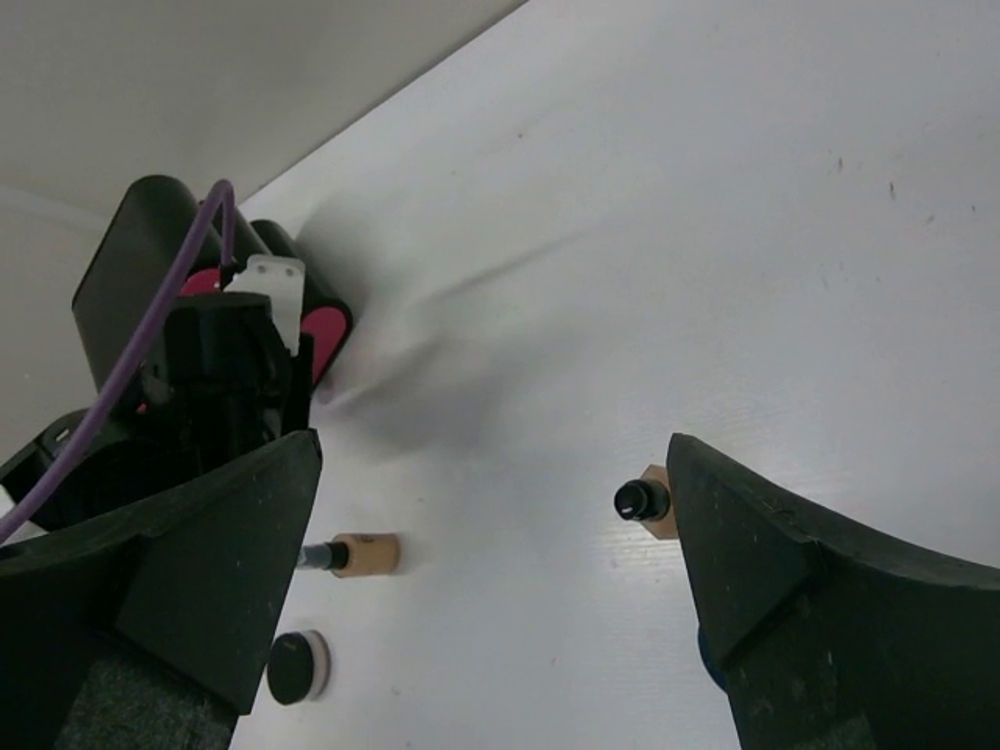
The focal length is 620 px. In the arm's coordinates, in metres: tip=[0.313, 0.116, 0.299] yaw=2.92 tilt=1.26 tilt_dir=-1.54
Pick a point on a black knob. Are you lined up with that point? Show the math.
Black knob: pixel (641, 500)
Going straight down, the gripper lands at: (797, 514)
Error right in the picture ≈ -0.054 m
Error up in the picture ≈ 0.004 m
Picture right, in the arm's axes = (cos(yaw), sin(yaw)) = (cos(2.92), sin(2.92)) = (-0.976, 0.220)
Picture up, in the arm's axes = (-sin(yaw), cos(yaw)) = (-0.220, -0.976)
Move = error right * picture right + error up * picture up = -0.054 * (-0.976, 0.220) + 0.004 * (-0.220, -0.976) = (0.052, -0.016) m
Goal = tip + move = (0.313, 0.116) + (0.052, -0.016) = (0.365, 0.100) m
Distance to move = sqrt(0.052^2 + (-0.016)^2) = 0.054 m
Lined up (within 0.02 m)? 0.054 >= 0.02, so no
